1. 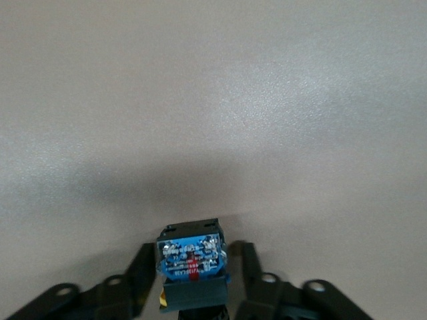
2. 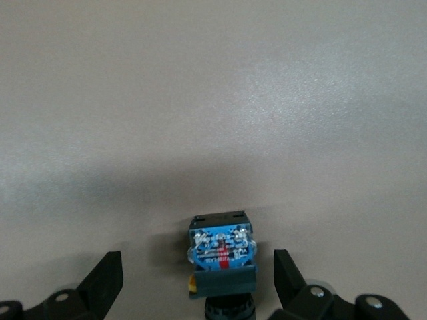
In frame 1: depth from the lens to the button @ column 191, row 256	13.2 cm
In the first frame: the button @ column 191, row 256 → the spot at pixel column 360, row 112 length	12.9 cm
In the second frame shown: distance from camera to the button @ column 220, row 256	13.7 cm
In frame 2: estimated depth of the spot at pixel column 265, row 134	16.3 cm
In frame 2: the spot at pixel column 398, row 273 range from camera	16.6 cm
